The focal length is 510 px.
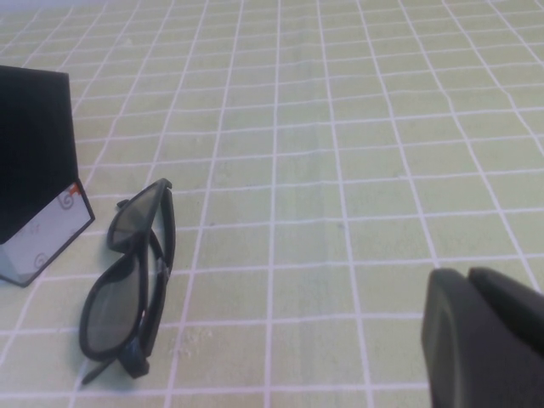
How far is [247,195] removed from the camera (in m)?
0.396

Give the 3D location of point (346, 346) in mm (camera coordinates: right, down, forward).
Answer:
(42, 72, 285)

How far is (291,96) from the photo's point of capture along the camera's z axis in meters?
0.511

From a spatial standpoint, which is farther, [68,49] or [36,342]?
[68,49]

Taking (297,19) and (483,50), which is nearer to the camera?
(483,50)

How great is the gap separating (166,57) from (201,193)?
0.281 metres

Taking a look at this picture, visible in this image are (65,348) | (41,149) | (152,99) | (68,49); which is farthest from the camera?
(68,49)

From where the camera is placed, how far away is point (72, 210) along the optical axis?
36.6 centimetres

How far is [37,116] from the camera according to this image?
13.07 inches

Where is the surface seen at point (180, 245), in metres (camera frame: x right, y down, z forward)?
(-0.063, 0.021, 0.360)

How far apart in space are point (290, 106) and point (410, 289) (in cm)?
24.7

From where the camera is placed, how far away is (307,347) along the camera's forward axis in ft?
0.940

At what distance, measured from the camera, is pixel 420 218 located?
0.357m

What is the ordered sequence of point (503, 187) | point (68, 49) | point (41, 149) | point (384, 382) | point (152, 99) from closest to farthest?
point (384, 382) < point (41, 149) < point (503, 187) < point (152, 99) < point (68, 49)

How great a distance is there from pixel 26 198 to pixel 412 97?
0.341 metres

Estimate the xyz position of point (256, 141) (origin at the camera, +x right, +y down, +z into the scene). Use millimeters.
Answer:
(-12, -65, 455)

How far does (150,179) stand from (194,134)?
0.237 ft

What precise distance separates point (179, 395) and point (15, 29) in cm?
66.9

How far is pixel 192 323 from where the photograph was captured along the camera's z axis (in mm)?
306

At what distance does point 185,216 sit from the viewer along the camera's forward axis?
384 millimetres

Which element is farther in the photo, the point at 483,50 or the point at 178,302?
the point at 483,50

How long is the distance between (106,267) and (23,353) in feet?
0.241

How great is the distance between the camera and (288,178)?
40.9cm
